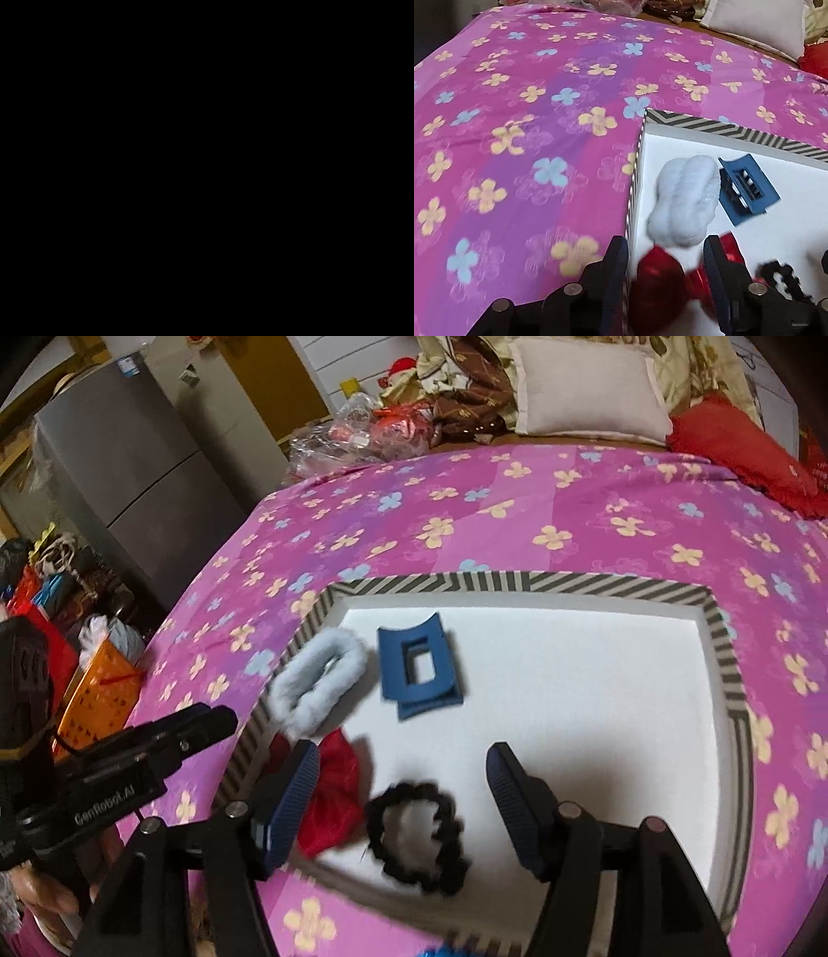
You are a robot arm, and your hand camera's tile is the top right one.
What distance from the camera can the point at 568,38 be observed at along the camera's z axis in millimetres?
459

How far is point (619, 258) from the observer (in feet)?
0.330

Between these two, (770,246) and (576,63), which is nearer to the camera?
(770,246)

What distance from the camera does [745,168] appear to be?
23.3 centimetres

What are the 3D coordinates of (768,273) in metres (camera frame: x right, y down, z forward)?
(0.130, 0.096, 0.179)

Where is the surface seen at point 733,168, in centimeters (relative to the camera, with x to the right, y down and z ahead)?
(11.3, 0.0, 23.2)

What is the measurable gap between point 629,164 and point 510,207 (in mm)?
128

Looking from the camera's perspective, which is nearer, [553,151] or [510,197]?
[510,197]

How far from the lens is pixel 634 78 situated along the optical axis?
1.214ft

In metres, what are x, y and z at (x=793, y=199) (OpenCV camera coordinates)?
(0.201, 0.036, 0.240)

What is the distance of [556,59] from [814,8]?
1039 millimetres

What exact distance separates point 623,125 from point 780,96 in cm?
31.8

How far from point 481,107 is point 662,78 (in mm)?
280

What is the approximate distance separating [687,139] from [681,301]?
183 millimetres

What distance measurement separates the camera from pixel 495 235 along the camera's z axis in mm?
198

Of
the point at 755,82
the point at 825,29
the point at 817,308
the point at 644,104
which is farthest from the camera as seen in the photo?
the point at 825,29

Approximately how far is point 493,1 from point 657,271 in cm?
148.7

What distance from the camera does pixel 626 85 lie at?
35.4 centimetres

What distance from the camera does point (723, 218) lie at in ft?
0.724

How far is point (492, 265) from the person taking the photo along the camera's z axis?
18.1cm

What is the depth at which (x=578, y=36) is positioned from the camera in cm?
46.9

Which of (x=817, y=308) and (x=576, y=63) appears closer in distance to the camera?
(x=817, y=308)

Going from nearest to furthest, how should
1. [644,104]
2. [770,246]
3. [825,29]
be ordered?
[770,246], [644,104], [825,29]
